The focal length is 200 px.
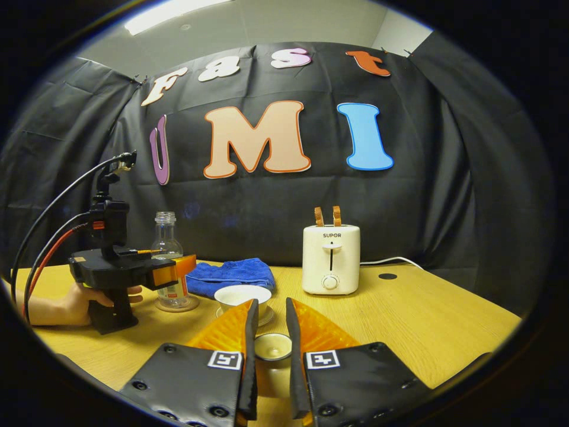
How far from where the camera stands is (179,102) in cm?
67.9

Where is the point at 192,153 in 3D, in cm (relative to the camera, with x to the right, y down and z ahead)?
(-36.7, -27.6, 66.3)

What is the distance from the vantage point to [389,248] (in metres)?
0.578

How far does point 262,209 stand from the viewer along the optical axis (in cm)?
64.5

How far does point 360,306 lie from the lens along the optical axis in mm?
314

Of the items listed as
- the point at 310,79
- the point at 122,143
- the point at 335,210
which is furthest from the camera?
the point at 122,143

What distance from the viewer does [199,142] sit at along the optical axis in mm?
656

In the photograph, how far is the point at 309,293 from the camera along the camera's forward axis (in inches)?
16.15

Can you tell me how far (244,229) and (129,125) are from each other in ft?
3.341

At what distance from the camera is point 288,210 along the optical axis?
633 millimetres

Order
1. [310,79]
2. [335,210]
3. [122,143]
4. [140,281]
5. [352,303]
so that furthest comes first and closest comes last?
[122,143] → [310,79] → [335,210] → [352,303] → [140,281]

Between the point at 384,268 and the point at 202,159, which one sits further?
the point at 202,159

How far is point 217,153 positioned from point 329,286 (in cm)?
60.5

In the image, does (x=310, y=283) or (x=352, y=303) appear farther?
(x=310, y=283)

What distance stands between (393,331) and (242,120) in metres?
0.803

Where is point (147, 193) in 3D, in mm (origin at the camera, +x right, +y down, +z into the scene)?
(-641, -115, 715)

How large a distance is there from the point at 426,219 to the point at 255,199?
2.017ft

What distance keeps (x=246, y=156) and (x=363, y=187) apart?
41.4cm

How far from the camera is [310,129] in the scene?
602mm

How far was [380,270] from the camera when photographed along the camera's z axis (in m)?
0.539

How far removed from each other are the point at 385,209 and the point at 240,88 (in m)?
0.797

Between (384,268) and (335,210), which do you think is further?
(384,268)

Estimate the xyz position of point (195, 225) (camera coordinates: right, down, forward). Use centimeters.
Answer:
(-35.0, 5.3, 68.8)
